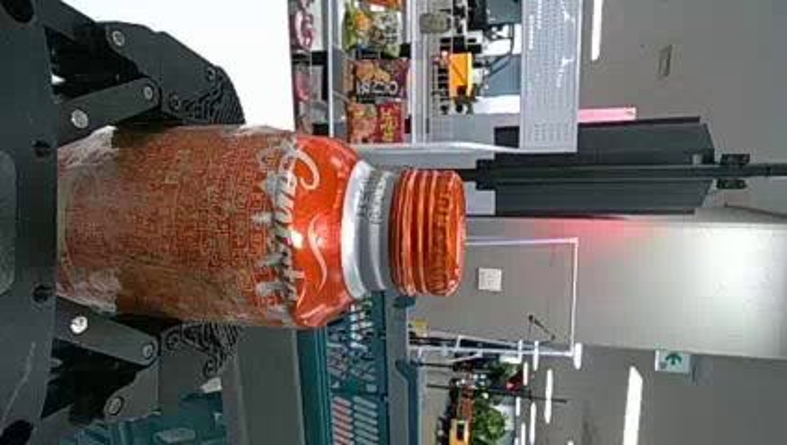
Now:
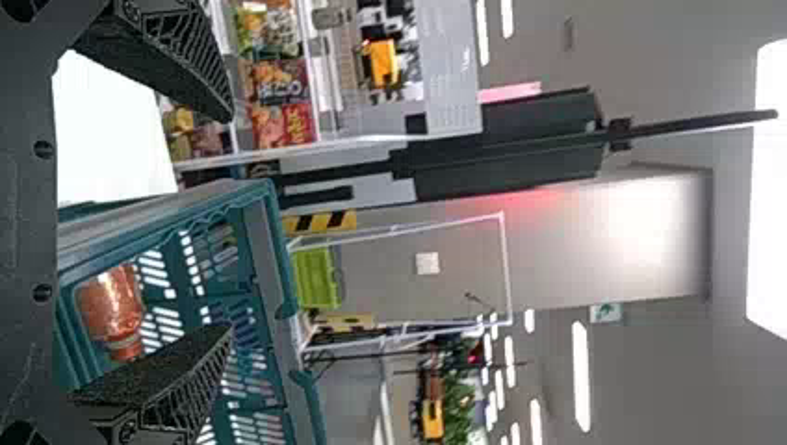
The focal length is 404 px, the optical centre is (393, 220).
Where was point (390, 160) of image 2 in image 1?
[476, 170]
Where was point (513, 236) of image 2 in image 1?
[584, 265]
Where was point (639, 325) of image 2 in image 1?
[711, 382]
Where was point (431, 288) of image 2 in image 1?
[491, 305]
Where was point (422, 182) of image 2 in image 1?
[504, 196]
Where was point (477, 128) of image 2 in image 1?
[572, 148]
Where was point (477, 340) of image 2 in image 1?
[516, 367]
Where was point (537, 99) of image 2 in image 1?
[639, 124]
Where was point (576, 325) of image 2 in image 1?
[632, 369]
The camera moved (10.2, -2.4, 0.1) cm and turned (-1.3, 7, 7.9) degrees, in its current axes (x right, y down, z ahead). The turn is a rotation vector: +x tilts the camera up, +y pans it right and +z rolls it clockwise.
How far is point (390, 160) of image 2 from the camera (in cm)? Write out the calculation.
Same point in image 1: (476, 170)
Lens distortion: small
With the camera's turn undone = (476, 170) rotated by (1.3, -7, -7.9) degrees = (418, 154)
Disparity in x = 418 - 390 = 28 px
Pixels from centre = 418 - 393 = 25 px
Depth = (focal length * move right - pixels from centre * move ahead) / disparity = (404 * 10.2 - 25 * 0.1) / 28 = (4120.8 - 2.5) / 28 = 4118.3 / 28 = 147.1 cm
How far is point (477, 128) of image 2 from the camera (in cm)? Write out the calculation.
Same point in image 1: (572, 148)
Lens distortion: small
With the camera's turn undone = (572, 148) rotated by (1.3, -7, -7.9) degrees = (505, 122)
Disparity in x = 505 - 477 = 28 px
Pixels from centre = 505 - 393 = 112 px
Depth = (focal length * move right - pixels from centre * move ahead) / disparity = (404 * 10.2 - 112 * 0.1) / 28 = (4120.8 - 11.2) / 28 = 4109.6 / 28 = 146.8 cm
